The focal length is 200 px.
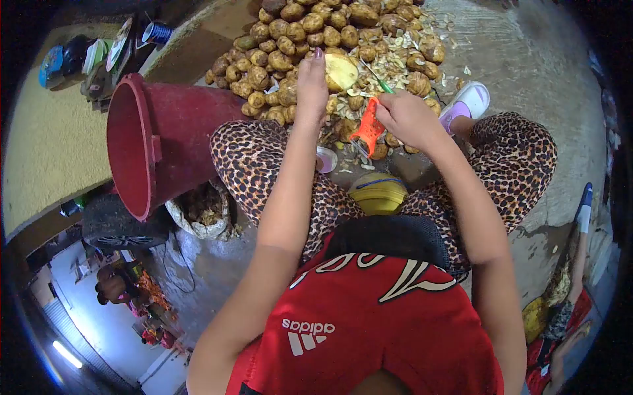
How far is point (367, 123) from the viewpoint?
0.34 m

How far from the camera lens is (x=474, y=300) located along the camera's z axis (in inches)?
7.91

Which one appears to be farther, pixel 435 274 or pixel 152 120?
pixel 152 120

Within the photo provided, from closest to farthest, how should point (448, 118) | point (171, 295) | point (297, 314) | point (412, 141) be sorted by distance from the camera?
point (297, 314) < point (412, 141) < point (448, 118) < point (171, 295)

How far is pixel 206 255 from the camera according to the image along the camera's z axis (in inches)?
46.87

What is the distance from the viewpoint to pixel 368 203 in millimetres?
478

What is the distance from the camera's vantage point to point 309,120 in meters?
0.28

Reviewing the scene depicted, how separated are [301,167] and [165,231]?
1269mm

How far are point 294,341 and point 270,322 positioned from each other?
34 millimetres

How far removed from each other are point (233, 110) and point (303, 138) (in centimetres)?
50.2

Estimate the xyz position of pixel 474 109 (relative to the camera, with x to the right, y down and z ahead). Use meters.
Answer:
(0.505, -0.273, 0.452)

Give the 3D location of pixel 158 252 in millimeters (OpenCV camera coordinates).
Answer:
(-1491, 537, 1455)

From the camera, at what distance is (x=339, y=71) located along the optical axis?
0.908ft

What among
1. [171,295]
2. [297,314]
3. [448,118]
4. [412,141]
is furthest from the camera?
[171,295]

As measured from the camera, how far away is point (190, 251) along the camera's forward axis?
1.25 metres

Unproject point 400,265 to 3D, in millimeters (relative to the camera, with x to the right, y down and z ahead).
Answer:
(100, 81, 215)

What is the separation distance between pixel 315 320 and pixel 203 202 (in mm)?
954

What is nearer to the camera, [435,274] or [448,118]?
[435,274]

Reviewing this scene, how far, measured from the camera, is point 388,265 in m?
0.22

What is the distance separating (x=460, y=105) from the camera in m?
0.47

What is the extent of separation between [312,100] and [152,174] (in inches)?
15.35

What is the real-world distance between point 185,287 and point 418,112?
2076mm
